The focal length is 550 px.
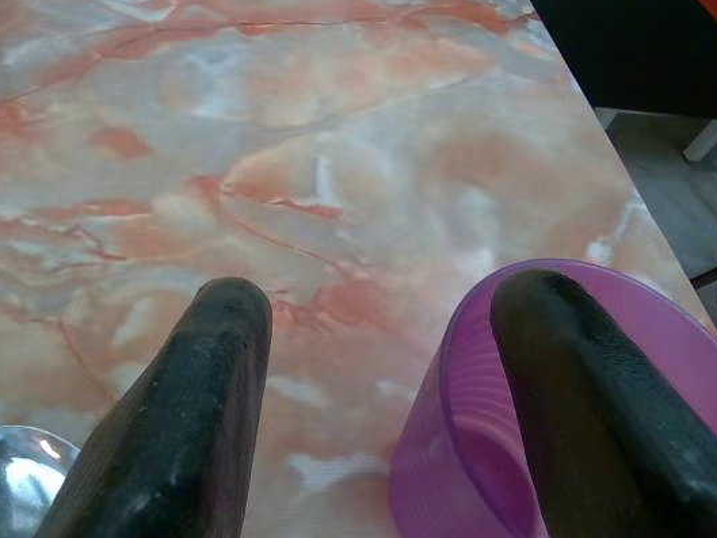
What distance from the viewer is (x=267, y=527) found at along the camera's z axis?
6.36 inches

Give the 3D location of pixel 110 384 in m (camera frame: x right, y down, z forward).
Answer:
(-0.082, 0.038, 0.179)

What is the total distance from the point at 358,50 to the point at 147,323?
214mm

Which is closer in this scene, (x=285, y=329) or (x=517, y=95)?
(x=285, y=329)

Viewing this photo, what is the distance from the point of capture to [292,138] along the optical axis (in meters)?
0.27

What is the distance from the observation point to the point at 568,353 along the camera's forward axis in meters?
0.08

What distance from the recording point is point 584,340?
0.08 metres

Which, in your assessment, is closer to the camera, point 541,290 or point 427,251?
point 541,290

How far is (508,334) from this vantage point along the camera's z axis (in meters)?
0.10

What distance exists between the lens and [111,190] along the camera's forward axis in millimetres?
228

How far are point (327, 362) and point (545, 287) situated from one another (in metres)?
0.12

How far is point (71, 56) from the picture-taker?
275 millimetres

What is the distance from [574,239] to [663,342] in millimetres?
136

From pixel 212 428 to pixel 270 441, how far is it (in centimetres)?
12.4

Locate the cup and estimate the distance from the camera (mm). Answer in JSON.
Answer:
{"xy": [479, 498], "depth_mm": 98}

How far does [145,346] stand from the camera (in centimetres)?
18.9

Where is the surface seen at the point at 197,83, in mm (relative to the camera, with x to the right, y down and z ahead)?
(-83, -95, 281)
